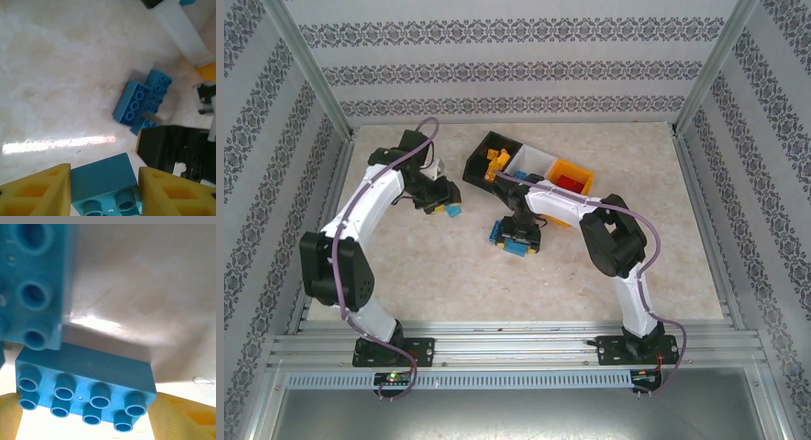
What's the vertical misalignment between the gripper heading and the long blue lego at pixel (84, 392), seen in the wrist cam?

Up: 1.2 centimeters

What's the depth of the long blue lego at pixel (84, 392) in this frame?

~8.2 centimeters

